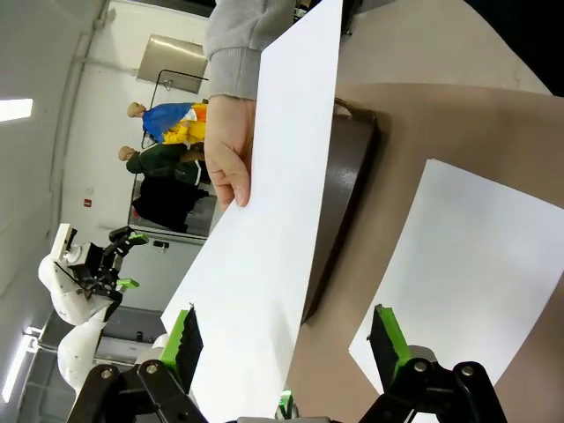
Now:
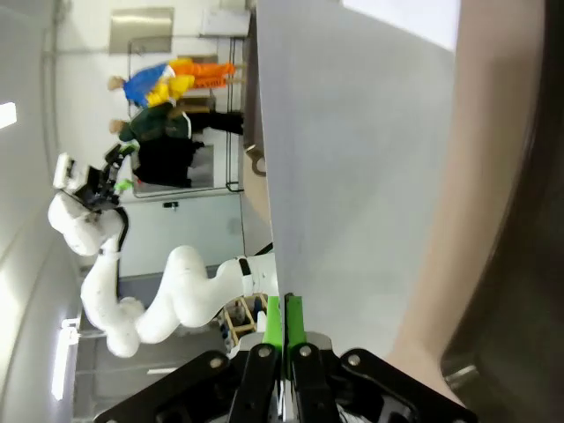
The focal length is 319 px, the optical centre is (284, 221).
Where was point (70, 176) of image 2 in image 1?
[68, 250]
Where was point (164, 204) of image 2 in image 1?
[155, 242]
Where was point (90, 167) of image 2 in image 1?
[91, 244]
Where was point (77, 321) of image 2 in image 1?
[40, 331]
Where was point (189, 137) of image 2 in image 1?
[195, 184]
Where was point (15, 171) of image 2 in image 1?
[16, 168]
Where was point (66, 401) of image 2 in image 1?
[13, 405]
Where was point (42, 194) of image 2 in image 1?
[37, 199]
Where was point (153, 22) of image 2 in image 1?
[189, 55]
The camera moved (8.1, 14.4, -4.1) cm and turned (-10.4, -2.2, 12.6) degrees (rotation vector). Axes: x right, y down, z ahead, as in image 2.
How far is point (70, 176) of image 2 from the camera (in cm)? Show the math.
In image 1: (68, 250)
Lens distortion: too large to triangulate
Depth by eye ≈ 57.0 cm
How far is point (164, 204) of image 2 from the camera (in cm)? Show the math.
In image 1: (155, 242)
Lens distortion: too large to triangulate
Depth by eye ≈ 439.7 cm
